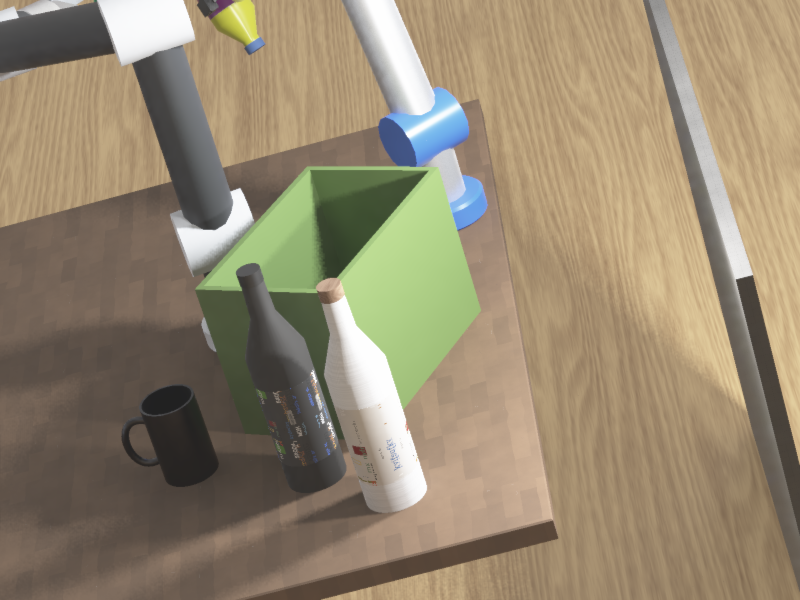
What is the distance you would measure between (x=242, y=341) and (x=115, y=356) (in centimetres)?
41.2

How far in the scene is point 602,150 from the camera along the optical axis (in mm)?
5899

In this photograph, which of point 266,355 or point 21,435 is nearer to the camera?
point 266,355

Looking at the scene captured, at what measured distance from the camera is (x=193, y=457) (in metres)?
3.867

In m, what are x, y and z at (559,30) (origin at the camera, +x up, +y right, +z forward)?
(0.560, 0.331, 6.414)

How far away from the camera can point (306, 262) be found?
4.053m

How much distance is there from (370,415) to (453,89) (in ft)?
8.962

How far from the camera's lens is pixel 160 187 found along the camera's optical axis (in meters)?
4.648

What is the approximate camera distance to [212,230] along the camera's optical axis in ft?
13.333

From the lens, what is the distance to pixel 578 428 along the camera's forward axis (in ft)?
16.649

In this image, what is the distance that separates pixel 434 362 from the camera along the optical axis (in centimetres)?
396.7

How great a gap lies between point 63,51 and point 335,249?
445 millimetres

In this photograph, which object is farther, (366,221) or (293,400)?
(366,221)

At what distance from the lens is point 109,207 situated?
463.6 cm

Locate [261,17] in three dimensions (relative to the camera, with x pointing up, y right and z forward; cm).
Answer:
(63.0, -30.9, 689.2)

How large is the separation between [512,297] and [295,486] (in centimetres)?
45.5
